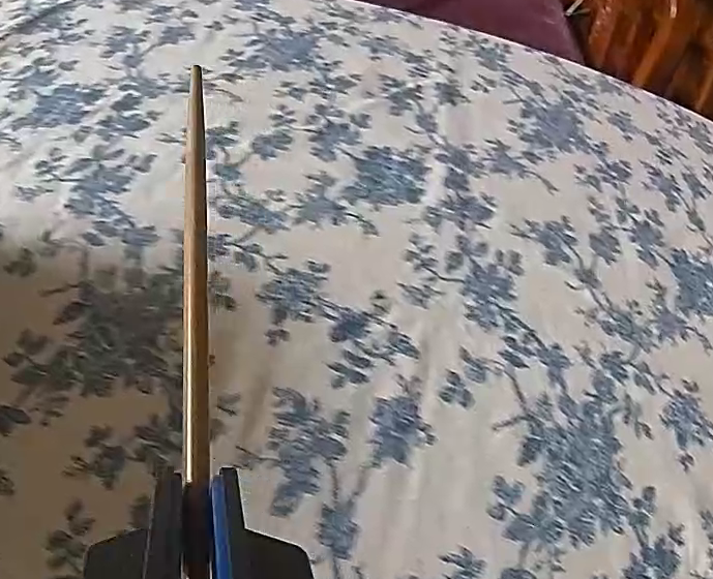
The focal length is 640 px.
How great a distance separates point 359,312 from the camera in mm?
322

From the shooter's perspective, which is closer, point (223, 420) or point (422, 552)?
point (422, 552)

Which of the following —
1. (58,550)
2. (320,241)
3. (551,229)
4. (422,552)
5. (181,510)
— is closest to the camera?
(181,510)

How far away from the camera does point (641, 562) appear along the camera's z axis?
0.259 meters

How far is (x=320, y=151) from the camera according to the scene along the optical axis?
0.408 m

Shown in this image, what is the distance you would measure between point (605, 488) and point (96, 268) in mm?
278

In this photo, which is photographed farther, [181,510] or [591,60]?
[591,60]

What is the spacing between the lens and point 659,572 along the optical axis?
257mm

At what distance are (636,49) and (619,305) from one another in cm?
52.3

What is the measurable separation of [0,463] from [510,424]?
0.231m

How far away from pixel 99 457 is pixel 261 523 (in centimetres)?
7.3

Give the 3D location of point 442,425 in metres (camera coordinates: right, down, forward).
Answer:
(0.041, 0.061, 0.287)

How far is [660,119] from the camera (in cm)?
56.8

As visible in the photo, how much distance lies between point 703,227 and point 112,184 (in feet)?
1.426

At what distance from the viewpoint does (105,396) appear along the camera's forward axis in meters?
0.260

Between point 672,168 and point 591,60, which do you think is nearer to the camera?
point 672,168

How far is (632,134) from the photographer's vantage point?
0.527m

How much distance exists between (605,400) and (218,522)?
0.881 ft

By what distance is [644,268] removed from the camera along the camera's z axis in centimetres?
40.0

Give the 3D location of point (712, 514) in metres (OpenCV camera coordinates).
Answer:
(0.195, 0.109, 0.283)

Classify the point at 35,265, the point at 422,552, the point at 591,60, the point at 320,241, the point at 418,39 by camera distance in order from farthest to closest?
the point at 591,60
the point at 418,39
the point at 320,241
the point at 35,265
the point at 422,552

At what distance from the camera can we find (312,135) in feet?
1.372

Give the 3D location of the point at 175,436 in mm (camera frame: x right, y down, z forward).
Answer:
(-75, 62, 255)
